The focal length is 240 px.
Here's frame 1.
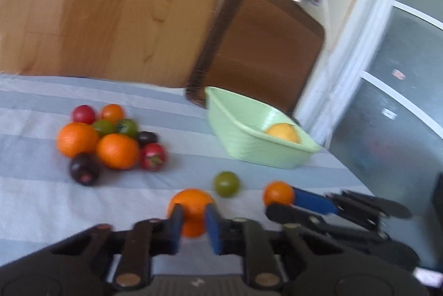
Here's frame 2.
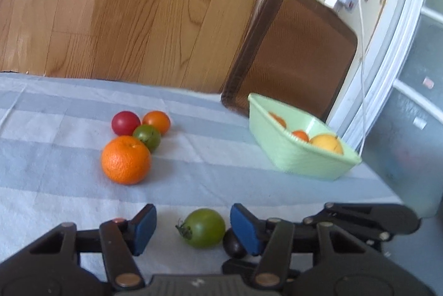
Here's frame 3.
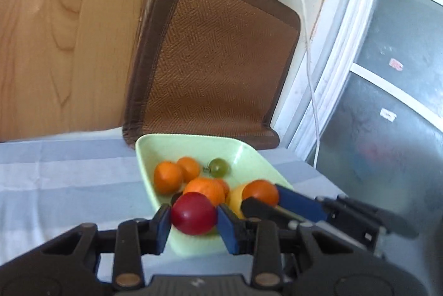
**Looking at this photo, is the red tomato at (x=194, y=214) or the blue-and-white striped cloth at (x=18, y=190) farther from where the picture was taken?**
The blue-and-white striped cloth

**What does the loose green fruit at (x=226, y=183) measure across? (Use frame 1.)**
2.9 cm

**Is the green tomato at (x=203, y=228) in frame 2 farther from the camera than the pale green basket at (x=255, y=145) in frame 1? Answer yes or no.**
No

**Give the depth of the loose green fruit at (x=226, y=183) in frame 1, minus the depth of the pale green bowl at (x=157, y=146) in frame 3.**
-6.7 cm

